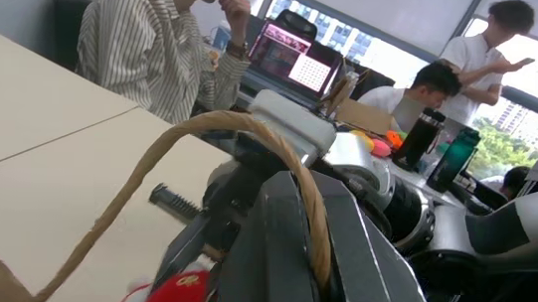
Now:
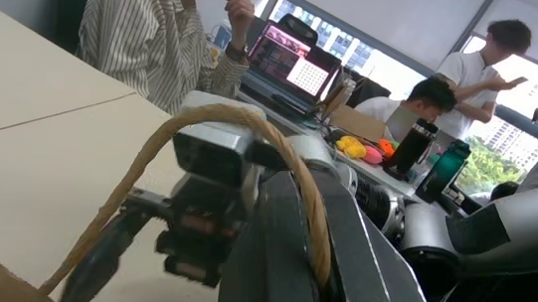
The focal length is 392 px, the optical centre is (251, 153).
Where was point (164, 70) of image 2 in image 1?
[165, 78]
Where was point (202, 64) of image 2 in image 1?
[203, 68]
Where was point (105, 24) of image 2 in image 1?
[103, 37]
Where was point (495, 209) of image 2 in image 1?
[515, 209]
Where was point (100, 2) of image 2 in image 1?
[96, 16]
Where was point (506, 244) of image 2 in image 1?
[526, 245]
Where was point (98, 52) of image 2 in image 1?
[98, 66]
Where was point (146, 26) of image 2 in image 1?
[143, 36]
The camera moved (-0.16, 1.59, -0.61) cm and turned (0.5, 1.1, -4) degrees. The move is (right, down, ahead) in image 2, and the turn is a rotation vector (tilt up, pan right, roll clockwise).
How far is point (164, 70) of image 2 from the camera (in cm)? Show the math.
In image 1: (165, 78)
Lens distortion: small
Without the rotation = (165, 78) rotated by (-0.5, -1.1, 4) degrees = (163, 75)
Parallax in y = 75 − 70 = 5 px, too small to triangulate
Estimated depth ≈ 115.3 cm
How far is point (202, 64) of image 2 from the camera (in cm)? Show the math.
In image 1: (203, 68)
Lens distortion: small
Without the rotation = (203, 68) rotated by (-0.5, -1.1, 4) degrees = (201, 68)
Parallax in y = 68 − 64 = 4 px, too small to triangulate
Estimated depth ≈ 128.7 cm
